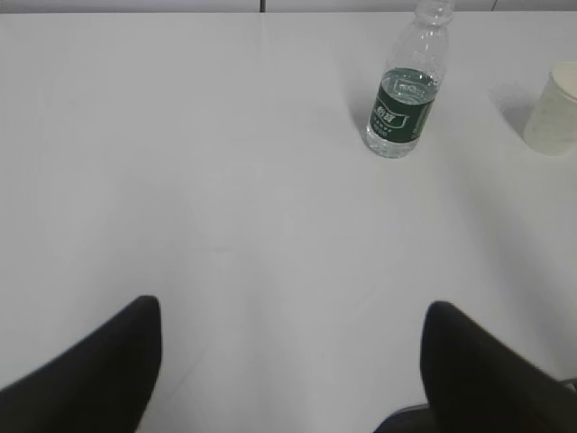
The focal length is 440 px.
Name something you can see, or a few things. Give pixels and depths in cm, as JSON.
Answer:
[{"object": "bottle", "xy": [404, 108], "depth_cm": 44.5}, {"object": "cup", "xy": [554, 110], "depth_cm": 48.2}]

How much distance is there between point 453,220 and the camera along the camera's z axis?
17.85 inches

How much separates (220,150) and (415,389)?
308 mm

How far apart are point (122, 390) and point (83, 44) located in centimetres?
62.9

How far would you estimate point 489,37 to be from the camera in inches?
27.30

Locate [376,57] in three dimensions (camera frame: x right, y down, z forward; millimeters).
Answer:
(122, -211, 638)

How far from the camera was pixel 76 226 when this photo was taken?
0.417 meters

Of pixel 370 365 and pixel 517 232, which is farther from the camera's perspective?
pixel 517 232

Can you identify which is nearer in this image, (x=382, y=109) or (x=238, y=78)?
(x=382, y=109)

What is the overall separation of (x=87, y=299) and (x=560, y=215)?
1.530 feet

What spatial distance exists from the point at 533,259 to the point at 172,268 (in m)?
0.340

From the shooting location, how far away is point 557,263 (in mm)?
427

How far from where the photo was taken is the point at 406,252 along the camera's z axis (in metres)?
0.424

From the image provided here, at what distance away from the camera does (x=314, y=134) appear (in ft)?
1.715

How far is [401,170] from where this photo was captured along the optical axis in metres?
0.495

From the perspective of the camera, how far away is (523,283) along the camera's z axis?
1.347 feet

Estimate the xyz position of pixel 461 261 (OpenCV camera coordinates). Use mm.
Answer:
(161, 54, 421)
